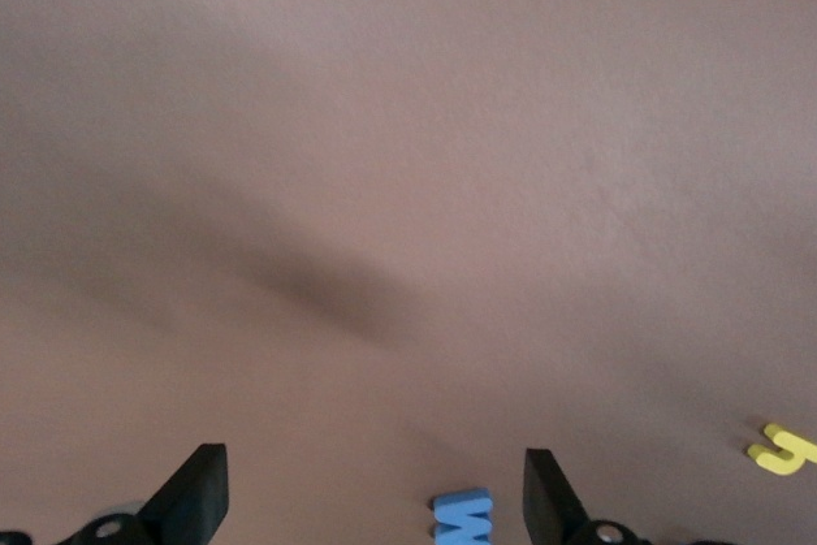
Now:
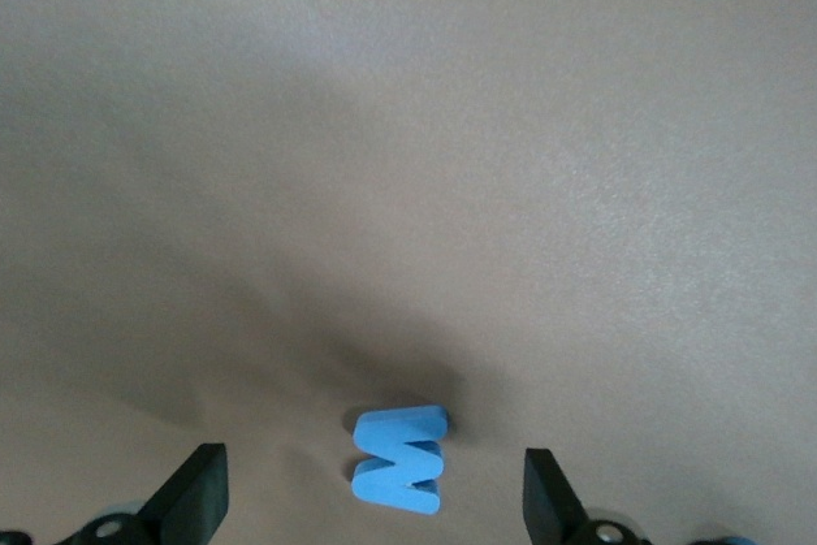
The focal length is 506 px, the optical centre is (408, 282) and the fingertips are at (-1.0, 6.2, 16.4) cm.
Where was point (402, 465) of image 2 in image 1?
[466, 527]
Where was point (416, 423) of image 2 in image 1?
[472, 503]
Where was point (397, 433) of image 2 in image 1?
[461, 510]
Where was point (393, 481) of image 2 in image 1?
[461, 537]
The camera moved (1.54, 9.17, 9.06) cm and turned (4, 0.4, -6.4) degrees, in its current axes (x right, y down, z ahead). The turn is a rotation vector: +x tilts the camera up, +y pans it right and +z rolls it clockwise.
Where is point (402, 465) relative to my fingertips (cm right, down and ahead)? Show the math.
In image 1: (466, 527)
Lens distortion: small
With the camera's turn undone = (466, 527) rotated by (-4, -0.4, 6.4) degrees = (434, 577)
Disparity in y = 577 − 465 = 112 px
Pixels from centre = 577 − 282 = 295 px
Depth = (focal length × move down − pixels from centre × move ahead) / disparity = (506 × 9.17 − 295 × 9.06) / 112 = (4640.02 − 2672.7) / 112 = 1967.32 / 112 = 17.6 cm
Right of the camera = (x − centre x) × depth / focal length = (402 − 408) × 17.6 / 506 = -0.2 cm
Down from the camera = (y − centre y) × depth / focal length = (465 − 282) × 17.6 / 506 = 6.4 cm
From the fingertips = (right, down, depth) − fingertips = (-0.2, 6.4, 17.6) − (-1.0, 6.2, 16.4) = (0.8, 0.2, 1.2) cm
Would the fingertips close on that exact spot? maybe
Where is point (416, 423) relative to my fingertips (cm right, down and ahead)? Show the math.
In image 1: (472, 503)
Lens distortion: small
With the camera's turn undone = (472, 503) rotated by (-4, -0.4, 6.4) degrees = (443, 552)
Disparity in y = 552 − 423 = 129 px
Pixels from centre = 552 − 282 = 270 px
Depth = (focal length × move down − pixels from centre × move ahead) / disparity = (506 × 9.17 − 270 × 9.06) / 129 = (4640.02 − 2446.2) / 129 = 2193.82 / 129 = 17.0 cm
Right of the camera = (x − centre x) × depth / focal length = (416 − 408) × 17.0 / 506 = 0.3 cm
Down from the camera = (y − centre y) × depth / focal length = (423 − 282) × 17.0 / 506 = 4.7 cm
From the fingertips = (right, down, depth) − fingertips = (0.3, 4.7, 17.0) − (-1.0, 6.2, 16.4) = (1.3, -1.5, 0.6) cm
Would the fingertips close on that exact spot? maybe
